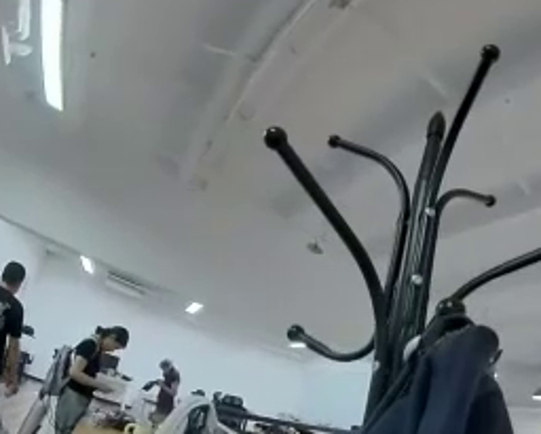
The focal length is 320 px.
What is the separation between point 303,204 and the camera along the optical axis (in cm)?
416.1

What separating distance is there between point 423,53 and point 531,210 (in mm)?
2119

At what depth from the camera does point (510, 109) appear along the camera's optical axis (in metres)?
2.232

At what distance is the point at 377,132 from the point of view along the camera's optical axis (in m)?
3.095

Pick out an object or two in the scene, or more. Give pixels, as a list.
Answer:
- stand (415, 238)
- navy fabric (432, 416)

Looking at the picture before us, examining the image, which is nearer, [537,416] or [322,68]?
[322,68]

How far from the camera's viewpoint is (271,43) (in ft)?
8.344

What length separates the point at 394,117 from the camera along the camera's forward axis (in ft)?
9.456

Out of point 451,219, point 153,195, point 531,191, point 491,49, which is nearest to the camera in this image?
point 491,49

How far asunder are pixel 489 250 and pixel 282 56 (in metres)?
3.343

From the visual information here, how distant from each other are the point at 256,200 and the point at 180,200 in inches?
39.40

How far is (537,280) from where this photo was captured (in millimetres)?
3273

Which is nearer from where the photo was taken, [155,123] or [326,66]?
[326,66]

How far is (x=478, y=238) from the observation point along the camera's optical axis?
352.3 centimetres

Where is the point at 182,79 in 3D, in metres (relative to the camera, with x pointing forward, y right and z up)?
(3.192, -0.851, 1.274)

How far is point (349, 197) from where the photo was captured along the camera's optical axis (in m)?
3.946

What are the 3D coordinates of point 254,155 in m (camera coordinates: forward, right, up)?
(3.766, -0.181, 0.667)

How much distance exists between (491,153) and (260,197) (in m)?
2.809
